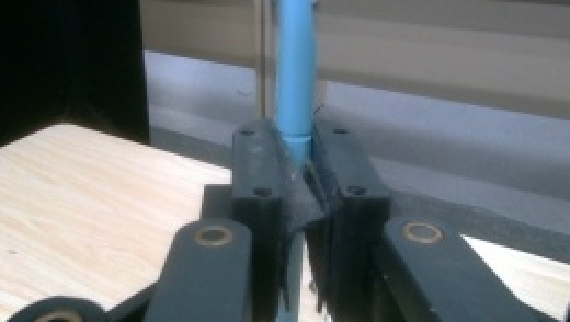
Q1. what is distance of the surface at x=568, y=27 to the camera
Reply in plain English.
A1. The scene depth at the surface at x=568, y=27 is 113.0 centimetres.

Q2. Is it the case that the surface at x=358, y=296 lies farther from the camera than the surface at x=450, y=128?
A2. nope

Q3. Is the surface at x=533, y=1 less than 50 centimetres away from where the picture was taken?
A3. nope

